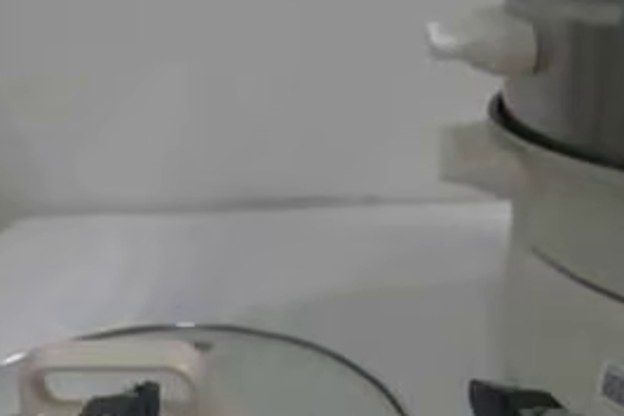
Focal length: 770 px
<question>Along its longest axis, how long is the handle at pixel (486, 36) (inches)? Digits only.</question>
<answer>1.8</answer>
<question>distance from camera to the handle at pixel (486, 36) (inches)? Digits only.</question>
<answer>13.5</answer>
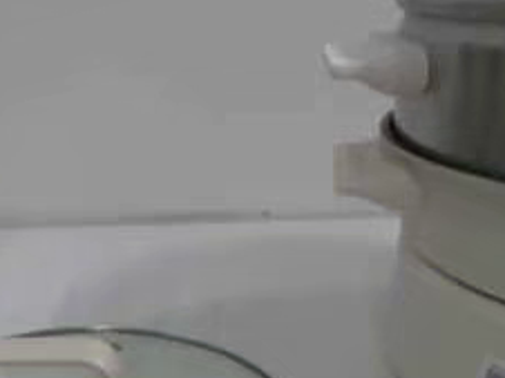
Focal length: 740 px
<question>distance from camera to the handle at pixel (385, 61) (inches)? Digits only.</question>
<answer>13.8</answer>
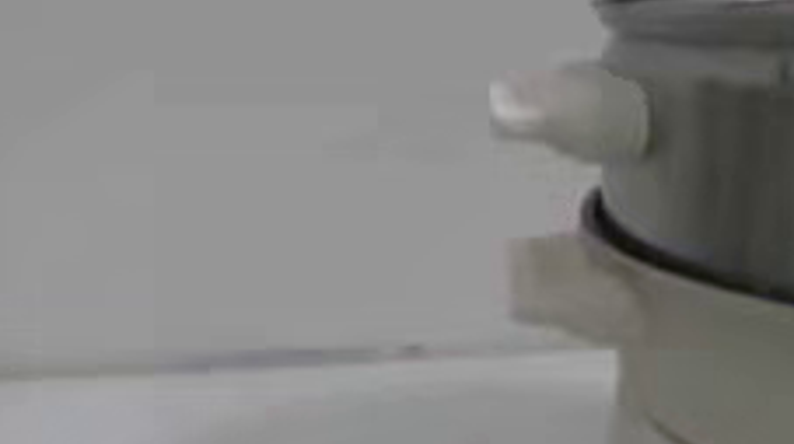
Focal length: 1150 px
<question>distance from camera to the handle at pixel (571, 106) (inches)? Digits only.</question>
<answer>13.6</answer>
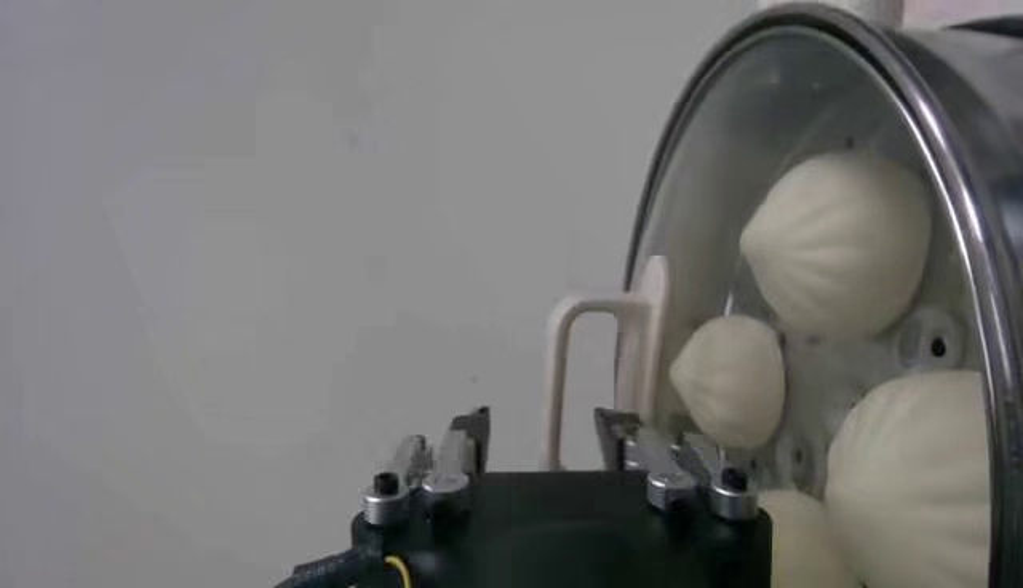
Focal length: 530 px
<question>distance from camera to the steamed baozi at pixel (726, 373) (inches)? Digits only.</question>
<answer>11.1</answer>
